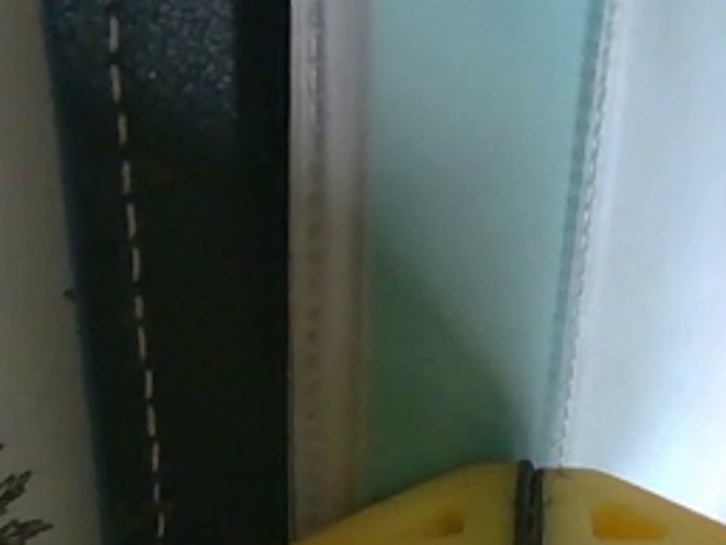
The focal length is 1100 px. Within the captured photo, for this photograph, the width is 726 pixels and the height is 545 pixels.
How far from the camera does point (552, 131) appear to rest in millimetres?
78

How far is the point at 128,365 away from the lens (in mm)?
77

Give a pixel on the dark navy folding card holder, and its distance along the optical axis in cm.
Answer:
(170, 148), 7.0 cm

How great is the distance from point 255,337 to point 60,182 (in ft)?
0.055

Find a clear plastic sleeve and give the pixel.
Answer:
(707, 120)

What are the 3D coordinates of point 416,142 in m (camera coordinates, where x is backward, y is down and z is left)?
(-0.074, -0.009, -0.004)

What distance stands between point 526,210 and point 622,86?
0.012 meters

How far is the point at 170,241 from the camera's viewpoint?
7.3 cm

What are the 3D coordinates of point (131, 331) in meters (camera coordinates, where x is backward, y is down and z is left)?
(-0.075, 0.004, 0.015)

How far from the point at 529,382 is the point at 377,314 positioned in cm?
1.6

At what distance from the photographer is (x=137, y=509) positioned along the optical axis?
0.083 m

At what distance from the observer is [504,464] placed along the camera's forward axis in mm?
91

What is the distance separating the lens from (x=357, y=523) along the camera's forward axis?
0.084 metres

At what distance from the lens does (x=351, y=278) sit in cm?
7.7

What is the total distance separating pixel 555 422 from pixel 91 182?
0.141 feet

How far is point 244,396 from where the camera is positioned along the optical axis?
8.0 cm
